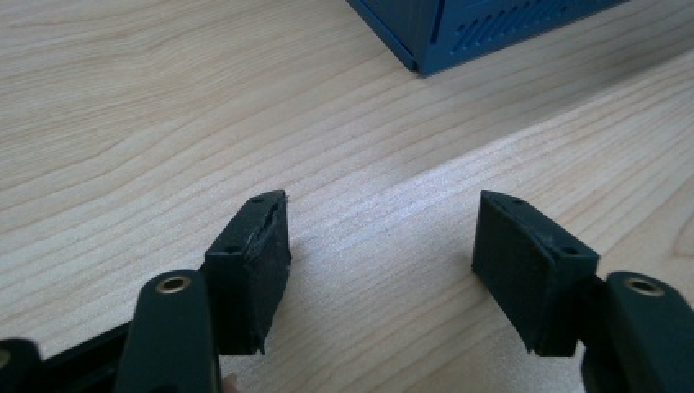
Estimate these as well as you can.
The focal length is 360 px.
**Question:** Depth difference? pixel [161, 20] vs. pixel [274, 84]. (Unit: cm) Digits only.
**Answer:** 2.2

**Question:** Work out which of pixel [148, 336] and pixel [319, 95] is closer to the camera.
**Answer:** pixel [148, 336]

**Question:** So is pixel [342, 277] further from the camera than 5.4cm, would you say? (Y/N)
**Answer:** Y

